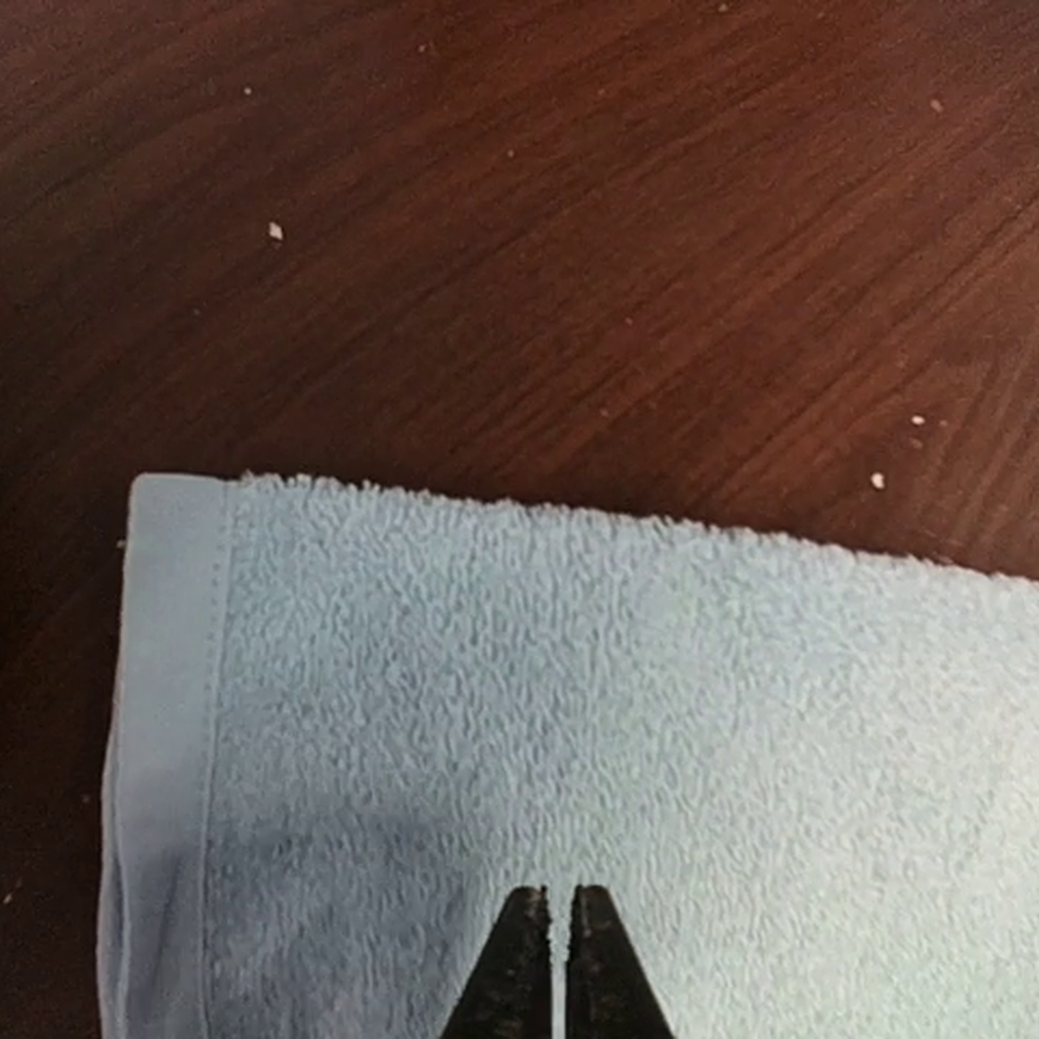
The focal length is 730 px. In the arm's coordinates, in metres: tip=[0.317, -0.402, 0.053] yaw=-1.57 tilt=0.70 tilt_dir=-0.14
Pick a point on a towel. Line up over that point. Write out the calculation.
Towel: at (875, 795)
Where the gripper would land: (542, 886)
Error right in the picture ~ 0.065 m
Error up in the picture ~ 0.013 m
Picture right, in the arm's axes = (cos(yaw), sin(yaw)) = (cos(-1.57), sin(-1.57)) = (0.001, -1.000)
Picture up, in the arm's axes = (-sin(yaw), cos(yaw)) = (1.000, 0.001)
Move = error right * picture right + error up * picture up = 0.065 * (0.001, -1.000) + 0.013 * (1.000, 0.001) = (0.013, -0.065) m
New position = tip + move = (0.317, -0.402) + (0.013, -0.065) = (0.330, -0.467) m
Distance to move = sqrt(0.013**2 + (-0.065)**2) = 0.066 m
Lined up before moving (within 0.02 m)? 0.066 >= 0.02, so no
